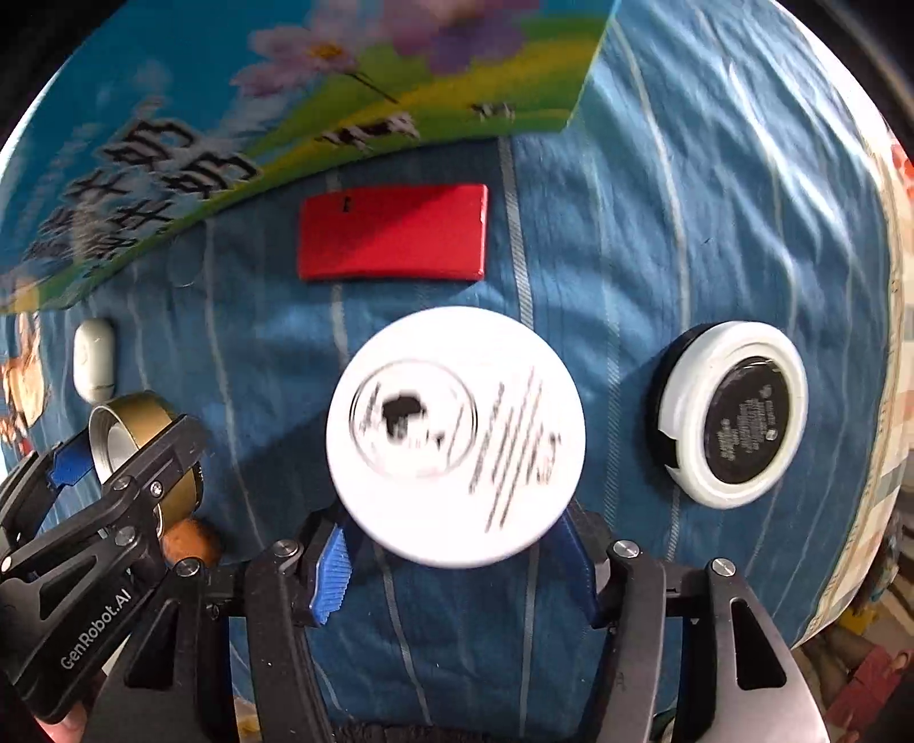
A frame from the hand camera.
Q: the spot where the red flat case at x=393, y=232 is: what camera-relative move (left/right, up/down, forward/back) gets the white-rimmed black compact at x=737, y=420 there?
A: left: 13.5 cm / up: 7.2 cm / forward: 1.8 cm
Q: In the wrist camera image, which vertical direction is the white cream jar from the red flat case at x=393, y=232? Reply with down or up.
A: down
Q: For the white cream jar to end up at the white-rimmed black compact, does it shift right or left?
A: right
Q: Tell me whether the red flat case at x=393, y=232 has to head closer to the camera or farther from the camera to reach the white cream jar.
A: closer
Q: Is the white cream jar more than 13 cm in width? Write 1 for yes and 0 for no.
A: 0
